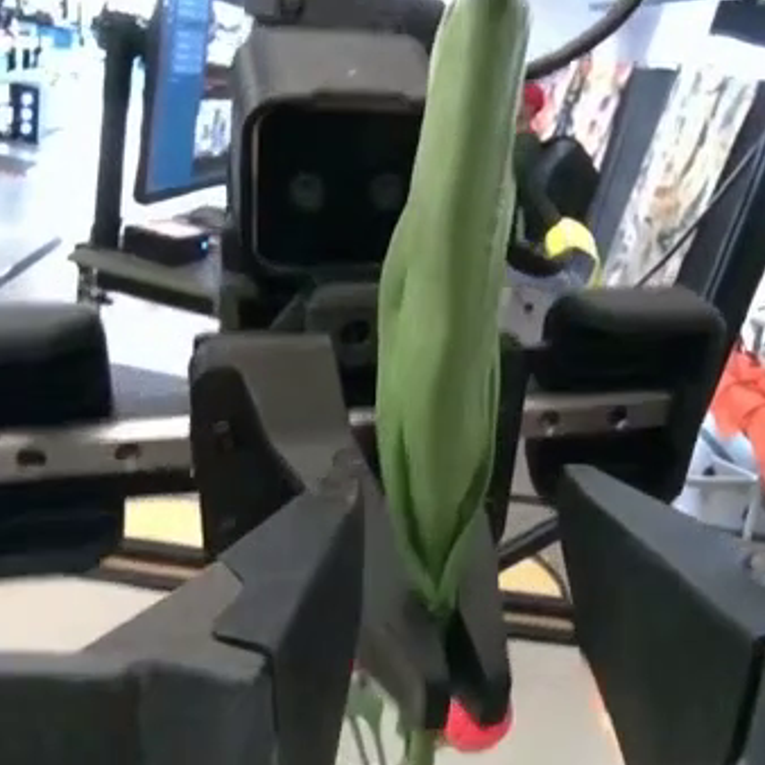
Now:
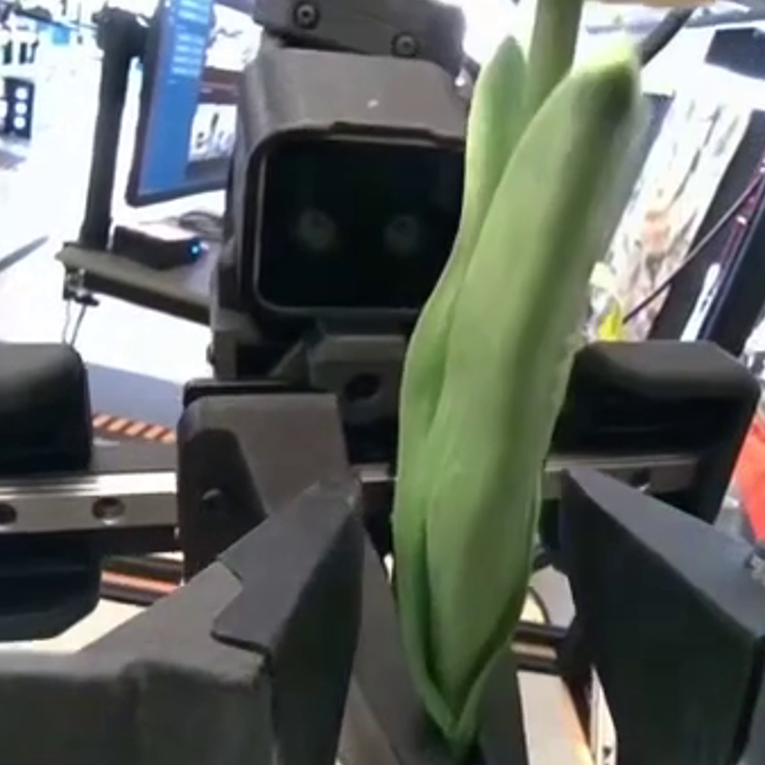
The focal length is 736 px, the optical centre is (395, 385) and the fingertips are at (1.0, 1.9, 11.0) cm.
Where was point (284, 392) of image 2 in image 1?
[283, 334]
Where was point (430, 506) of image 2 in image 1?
[404, 409]
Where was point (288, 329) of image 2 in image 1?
[285, 285]
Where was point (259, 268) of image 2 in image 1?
[256, 230]
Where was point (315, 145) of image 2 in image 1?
[302, 114]
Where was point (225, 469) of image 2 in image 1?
[232, 405]
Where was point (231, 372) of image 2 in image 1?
[235, 324]
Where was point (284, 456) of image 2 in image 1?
[285, 391]
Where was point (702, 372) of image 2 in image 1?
[671, 311]
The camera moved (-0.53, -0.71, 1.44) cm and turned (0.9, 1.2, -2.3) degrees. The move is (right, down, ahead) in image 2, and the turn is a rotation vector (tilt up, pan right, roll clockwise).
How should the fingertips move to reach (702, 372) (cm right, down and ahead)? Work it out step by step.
Same point in image 1: (671, 311)
Lens distortion: small
Without the rotation = (671, 311) rotated by (-0.9, -1.2, 2.3) degrees = (656, 334)
Shift in x = 656 - 702 = -46 px
Pixels from centre = 656 - 395 = 261 px
Depth = (focal length * move right - pixels from centre * move ahead) / shift = (736 * (-0.53) - 261 * 1.44) / (-46) = (-390.08 - 375.84) / (-46) = -765.92 / (-46) = 16.7 cm
Right of the camera = (x - centre x) * depth / focal length = (702 - 395) * 16.7 / 736 = 7.0 cm
Down from the camera = (y - centre y) * depth / focal length = (372 - 385) * 16.7 / 736 = -0.3 cm
Offset = (right, down, depth) - fingertips = (7.0, -0.3, 16.7) - (1.0, 1.9, 11.0) = (6.0, -2.2, 5.7) cm
Would closing now pinch that exact spot? no
